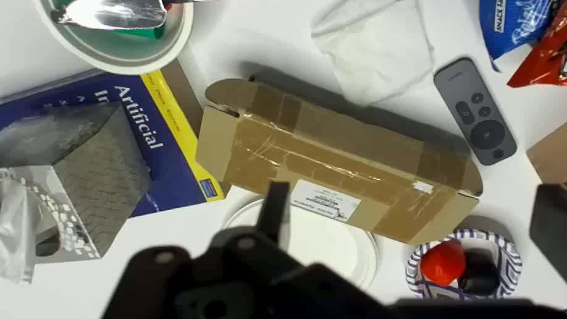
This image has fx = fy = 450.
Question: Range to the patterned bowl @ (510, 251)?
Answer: About 55.9 cm from the camera.

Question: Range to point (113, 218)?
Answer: About 48.4 cm from the camera.

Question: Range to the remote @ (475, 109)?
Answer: About 49.0 cm from the camera.

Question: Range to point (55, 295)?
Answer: About 78.6 cm from the camera.

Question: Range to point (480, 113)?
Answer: About 49.0 cm from the camera.

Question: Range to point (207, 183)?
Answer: About 55.7 cm from the camera.

